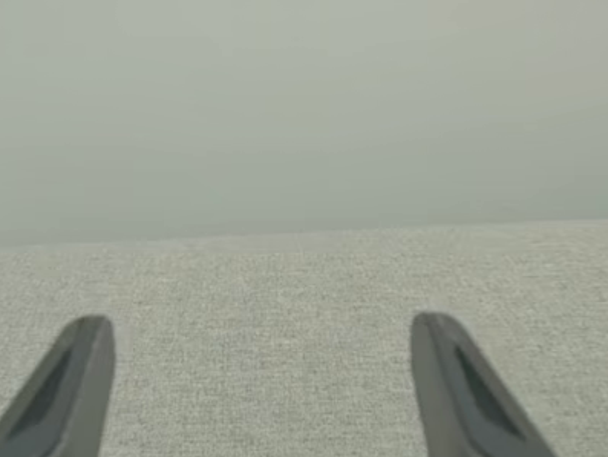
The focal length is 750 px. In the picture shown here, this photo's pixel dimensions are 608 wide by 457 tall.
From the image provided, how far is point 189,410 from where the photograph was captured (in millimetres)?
286

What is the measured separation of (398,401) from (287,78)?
39.7cm

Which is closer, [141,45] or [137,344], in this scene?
[137,344]

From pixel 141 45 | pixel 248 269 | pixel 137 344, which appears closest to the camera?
pixel 137 344

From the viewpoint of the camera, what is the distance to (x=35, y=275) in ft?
1.289

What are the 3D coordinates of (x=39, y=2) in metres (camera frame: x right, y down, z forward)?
(-0.212, -0.181, 0.594)

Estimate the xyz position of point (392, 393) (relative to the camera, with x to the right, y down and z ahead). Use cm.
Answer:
(3.4, 6.5, 29.3)

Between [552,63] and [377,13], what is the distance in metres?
0.150

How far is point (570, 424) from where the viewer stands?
0.909ft

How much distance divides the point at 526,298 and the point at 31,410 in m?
0.305

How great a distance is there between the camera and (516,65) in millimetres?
639

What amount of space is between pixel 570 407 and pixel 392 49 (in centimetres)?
40.3

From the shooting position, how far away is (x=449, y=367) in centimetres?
9.7

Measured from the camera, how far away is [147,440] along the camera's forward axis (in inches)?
10.64

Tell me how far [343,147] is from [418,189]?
0.080 m

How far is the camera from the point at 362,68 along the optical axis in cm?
63.4

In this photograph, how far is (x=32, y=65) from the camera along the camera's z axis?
0.619 meters

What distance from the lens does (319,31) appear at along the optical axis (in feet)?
2.025

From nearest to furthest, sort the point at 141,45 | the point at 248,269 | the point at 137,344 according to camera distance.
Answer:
the point at 137,344, the point at 248,269, the point at 141,45

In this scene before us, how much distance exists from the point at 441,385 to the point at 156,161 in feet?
1.949

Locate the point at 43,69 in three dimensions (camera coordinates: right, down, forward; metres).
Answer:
(-0.219, -0.133, 0.620)

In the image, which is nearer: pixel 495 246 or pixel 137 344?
pixel 137 344
